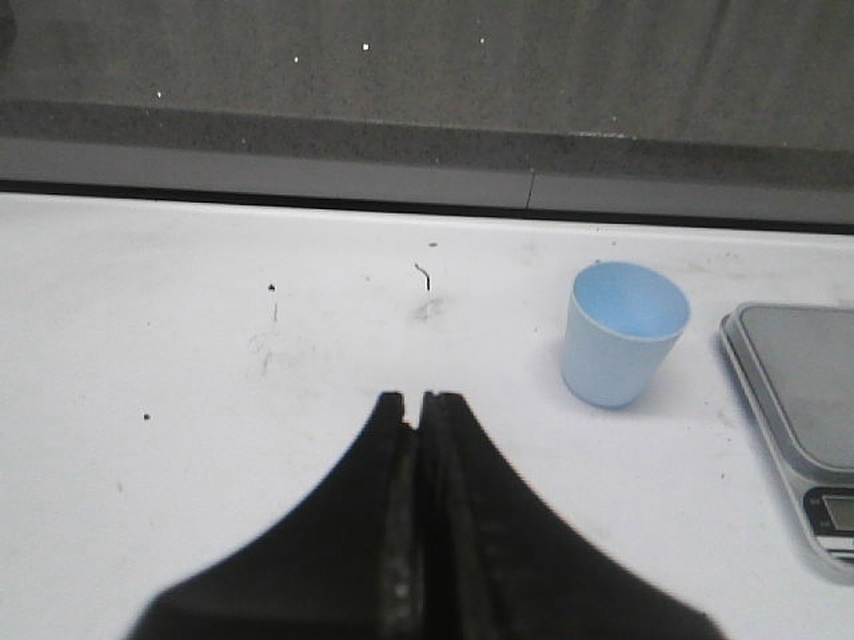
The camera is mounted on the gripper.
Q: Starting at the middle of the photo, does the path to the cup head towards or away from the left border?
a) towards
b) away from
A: b) away from
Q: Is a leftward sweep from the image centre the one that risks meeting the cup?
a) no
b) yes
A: a) no
